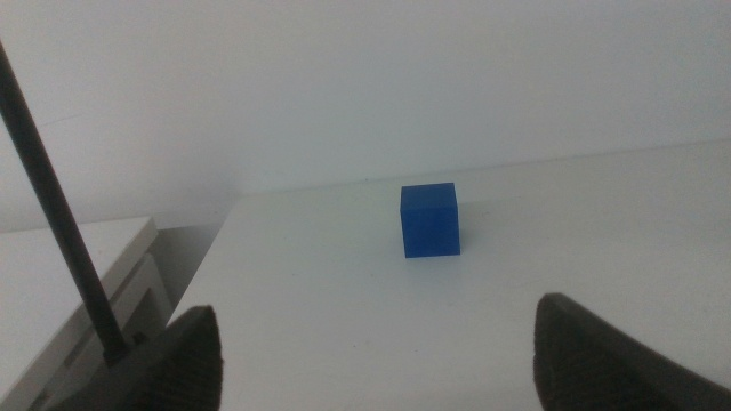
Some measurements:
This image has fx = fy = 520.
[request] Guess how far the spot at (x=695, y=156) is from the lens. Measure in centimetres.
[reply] 58.0 cm
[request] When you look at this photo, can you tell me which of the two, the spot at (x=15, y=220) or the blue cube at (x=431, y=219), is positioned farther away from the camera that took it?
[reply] the spot at (x=15, y=220)
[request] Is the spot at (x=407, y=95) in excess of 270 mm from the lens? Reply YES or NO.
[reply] YES
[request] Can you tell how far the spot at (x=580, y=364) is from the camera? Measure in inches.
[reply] 3.8 in
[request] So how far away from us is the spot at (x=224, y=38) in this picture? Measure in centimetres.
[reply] 59.0 cm
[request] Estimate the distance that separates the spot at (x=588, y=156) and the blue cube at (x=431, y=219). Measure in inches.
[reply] 11.0 in
